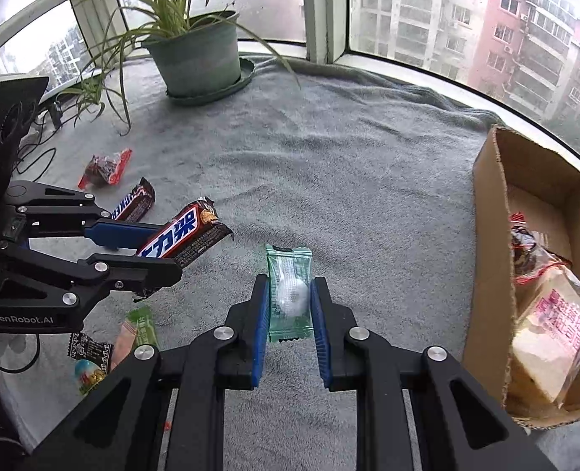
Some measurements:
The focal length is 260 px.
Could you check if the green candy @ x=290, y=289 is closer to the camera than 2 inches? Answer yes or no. No.
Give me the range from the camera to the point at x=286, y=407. Depth: 5.6 inches.
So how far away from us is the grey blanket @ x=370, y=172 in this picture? It's 9.2 inches away.
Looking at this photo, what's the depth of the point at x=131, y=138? Roughly 11.9 inches.
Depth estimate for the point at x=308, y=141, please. Somewhere near 10.2 inches.
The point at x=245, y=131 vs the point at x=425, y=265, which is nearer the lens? It's the point at x=425, y=265.
